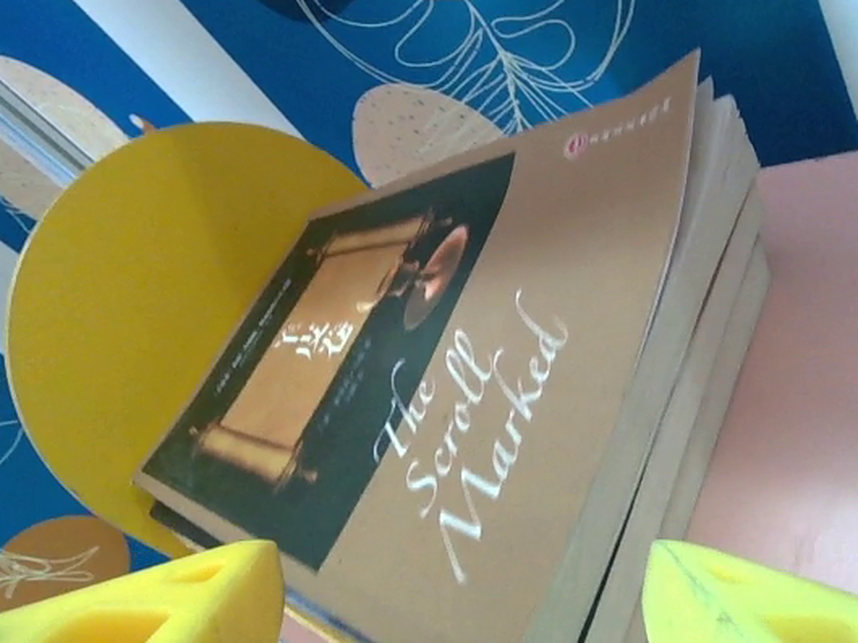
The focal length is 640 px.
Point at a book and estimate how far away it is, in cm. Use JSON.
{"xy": [428, 413], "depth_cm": 16.1}
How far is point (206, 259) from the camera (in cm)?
27.9
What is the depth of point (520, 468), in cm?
13.1
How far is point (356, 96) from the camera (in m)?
0.510
